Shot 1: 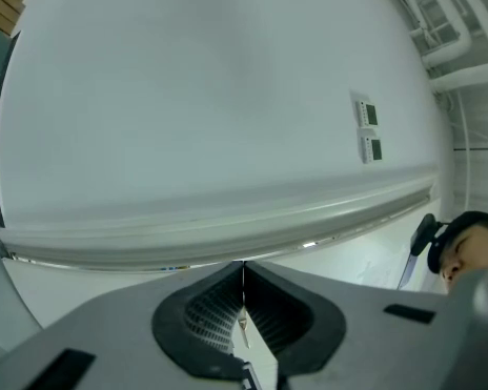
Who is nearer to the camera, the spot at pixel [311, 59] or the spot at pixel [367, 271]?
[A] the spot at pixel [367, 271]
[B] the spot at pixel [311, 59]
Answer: B
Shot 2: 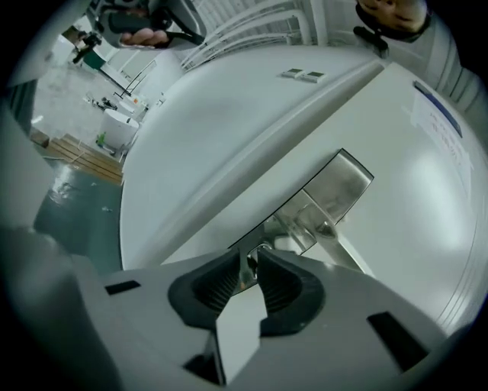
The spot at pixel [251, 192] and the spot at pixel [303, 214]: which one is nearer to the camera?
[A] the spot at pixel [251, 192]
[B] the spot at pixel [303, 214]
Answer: B
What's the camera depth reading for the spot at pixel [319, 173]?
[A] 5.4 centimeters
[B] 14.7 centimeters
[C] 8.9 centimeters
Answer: B
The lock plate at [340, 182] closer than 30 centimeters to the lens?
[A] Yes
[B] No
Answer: A
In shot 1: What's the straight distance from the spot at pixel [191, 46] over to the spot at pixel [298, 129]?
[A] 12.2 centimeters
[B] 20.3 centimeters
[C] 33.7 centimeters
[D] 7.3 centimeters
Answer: C
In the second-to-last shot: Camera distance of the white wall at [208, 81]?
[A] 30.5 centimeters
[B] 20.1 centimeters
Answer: A
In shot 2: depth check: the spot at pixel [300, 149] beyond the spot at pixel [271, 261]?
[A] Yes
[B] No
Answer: A
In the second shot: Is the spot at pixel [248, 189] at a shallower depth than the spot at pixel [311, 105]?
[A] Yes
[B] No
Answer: A
